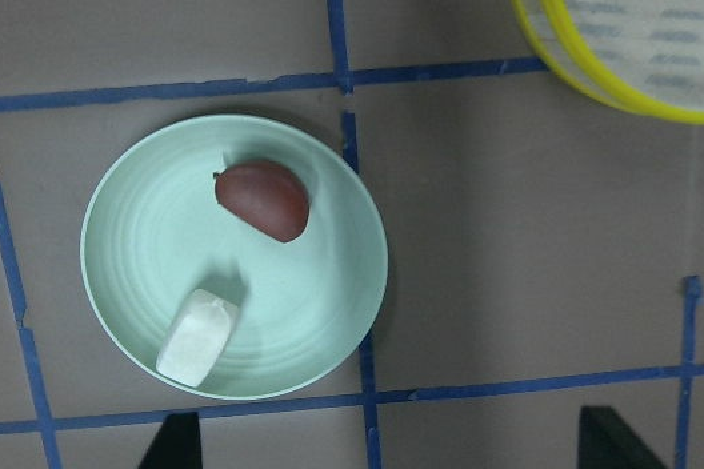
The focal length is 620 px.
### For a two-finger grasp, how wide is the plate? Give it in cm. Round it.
approximately 20cm

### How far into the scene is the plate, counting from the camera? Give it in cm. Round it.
approximately 43cm

